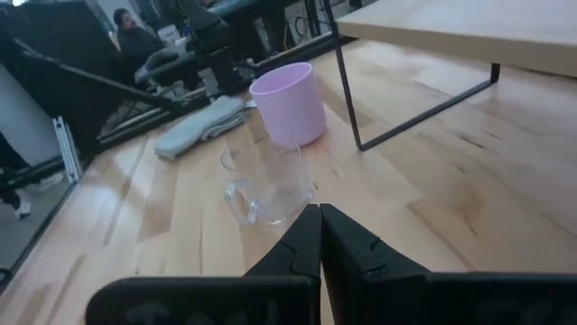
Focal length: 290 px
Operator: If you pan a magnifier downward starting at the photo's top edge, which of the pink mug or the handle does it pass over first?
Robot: The pink mug
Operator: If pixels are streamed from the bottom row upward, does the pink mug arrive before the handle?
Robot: No
